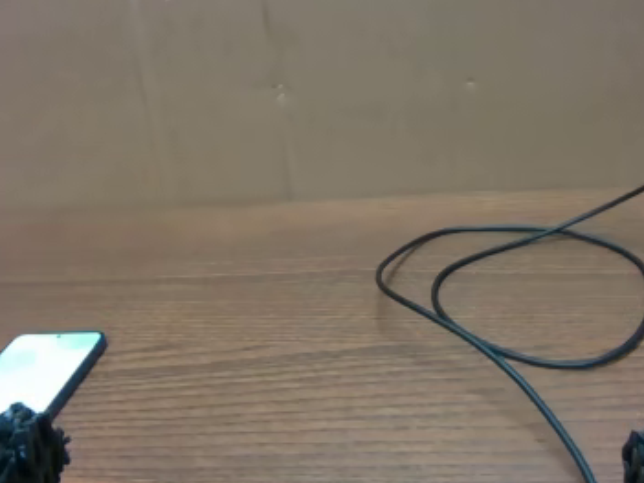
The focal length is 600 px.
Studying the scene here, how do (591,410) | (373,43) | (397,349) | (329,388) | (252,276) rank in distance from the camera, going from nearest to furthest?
(591,410) < (329,388) < (397,349) < (252,276) < (373,43)

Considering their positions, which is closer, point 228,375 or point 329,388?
point 329,388

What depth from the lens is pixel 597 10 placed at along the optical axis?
1.705ft

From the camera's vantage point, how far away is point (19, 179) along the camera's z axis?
2.346 ft

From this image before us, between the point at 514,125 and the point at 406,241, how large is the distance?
16.7 cm

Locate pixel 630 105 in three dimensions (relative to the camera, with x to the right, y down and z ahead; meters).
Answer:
(0.296, -0.130, 0.550)

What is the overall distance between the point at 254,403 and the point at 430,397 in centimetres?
10.9

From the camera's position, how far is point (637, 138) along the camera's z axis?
562 millimetres

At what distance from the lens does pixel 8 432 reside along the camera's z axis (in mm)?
86

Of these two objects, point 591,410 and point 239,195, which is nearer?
point 591,410

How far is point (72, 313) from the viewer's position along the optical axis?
50.2 cm

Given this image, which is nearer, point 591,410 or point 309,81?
point 591,410

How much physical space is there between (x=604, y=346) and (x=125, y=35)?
530 millimetres

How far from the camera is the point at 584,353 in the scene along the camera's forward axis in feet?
1.23

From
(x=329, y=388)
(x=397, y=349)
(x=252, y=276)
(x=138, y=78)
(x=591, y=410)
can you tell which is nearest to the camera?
(x=591, y=410)

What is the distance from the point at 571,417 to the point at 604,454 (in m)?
0.03

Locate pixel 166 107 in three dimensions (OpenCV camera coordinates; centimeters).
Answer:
(-16.5, -14.3, 64.0)

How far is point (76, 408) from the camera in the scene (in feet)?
1.30

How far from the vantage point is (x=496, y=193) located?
0.61 m

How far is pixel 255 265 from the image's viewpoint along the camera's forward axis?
537mm

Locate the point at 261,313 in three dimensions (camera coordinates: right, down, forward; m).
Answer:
(-0.046, 0.055, 0.468)

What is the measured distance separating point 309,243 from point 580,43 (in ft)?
1.03

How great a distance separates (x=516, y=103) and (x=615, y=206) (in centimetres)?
13.6
